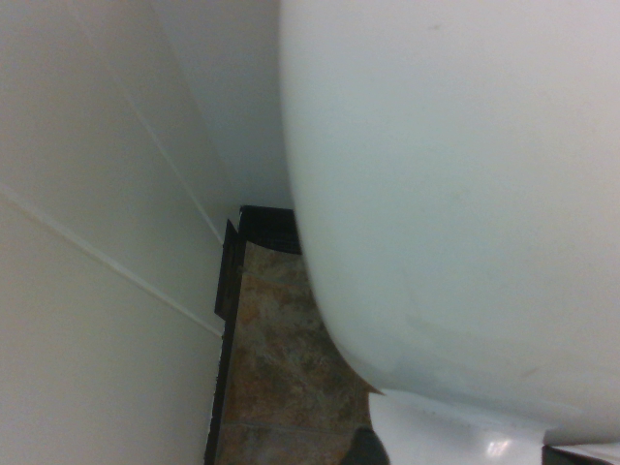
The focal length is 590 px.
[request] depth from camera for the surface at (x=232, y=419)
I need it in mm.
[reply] 859 mm.
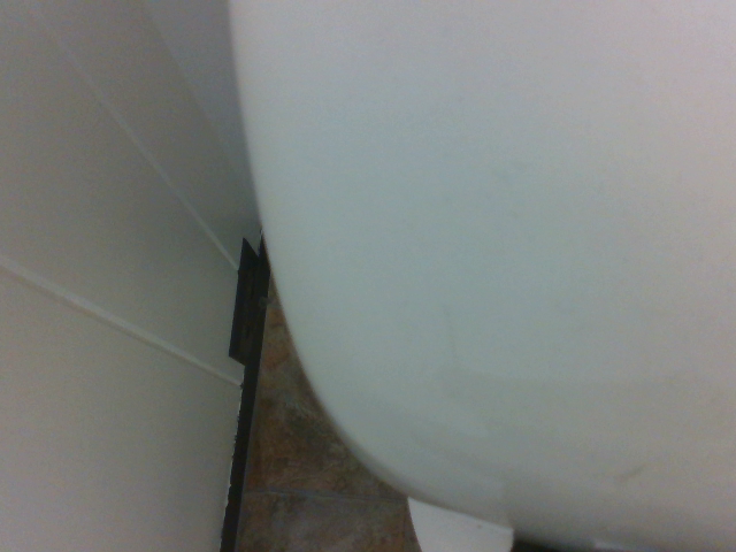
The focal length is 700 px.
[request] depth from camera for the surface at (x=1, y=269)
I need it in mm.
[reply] 374 mm.
